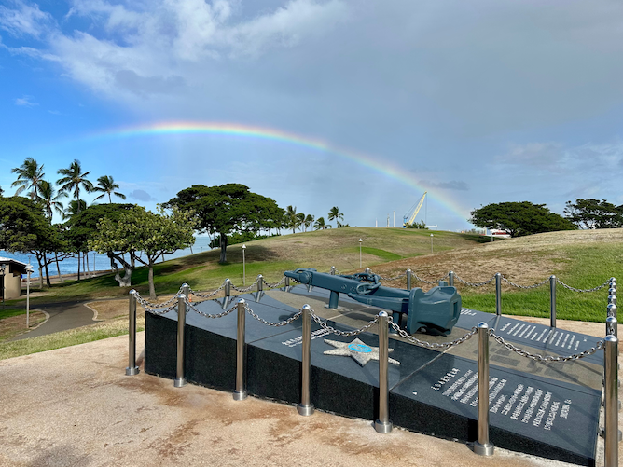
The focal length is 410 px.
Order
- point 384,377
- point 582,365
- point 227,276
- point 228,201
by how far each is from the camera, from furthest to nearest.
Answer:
1. point 228,201
2. point 227,276
3. point 582,365
4. point 384,377

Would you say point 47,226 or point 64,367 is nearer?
point 64,367

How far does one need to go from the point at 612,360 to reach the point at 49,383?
27.7 feet

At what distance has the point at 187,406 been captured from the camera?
5.97 metres

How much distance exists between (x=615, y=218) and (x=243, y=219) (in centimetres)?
6386

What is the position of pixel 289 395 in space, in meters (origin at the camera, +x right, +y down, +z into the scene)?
(-0.32, 2.37, 5.94)

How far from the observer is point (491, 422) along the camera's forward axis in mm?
4657

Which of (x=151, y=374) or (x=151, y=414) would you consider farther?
(x=151, y=374)

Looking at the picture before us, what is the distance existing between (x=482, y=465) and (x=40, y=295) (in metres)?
44.7

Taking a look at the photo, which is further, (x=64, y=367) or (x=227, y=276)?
(x=227, y=276)

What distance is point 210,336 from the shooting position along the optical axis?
666cm

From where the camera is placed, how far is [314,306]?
864 centimetres

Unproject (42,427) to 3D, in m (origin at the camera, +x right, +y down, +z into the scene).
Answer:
(-3.61, 2.60, 5.38)

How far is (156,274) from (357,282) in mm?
43675

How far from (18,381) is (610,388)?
354 inches

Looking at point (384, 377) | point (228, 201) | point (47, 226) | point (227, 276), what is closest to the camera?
point (384, 377)

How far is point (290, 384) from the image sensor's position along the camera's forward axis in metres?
5.92

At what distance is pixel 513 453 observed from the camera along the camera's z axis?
453 cm

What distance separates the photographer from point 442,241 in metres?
66.3

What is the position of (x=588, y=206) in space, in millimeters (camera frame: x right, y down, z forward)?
(48265, -4727, 71817)

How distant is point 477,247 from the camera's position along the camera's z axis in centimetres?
3621

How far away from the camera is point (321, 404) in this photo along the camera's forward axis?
18.7 feet

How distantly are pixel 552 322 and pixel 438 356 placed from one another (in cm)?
593
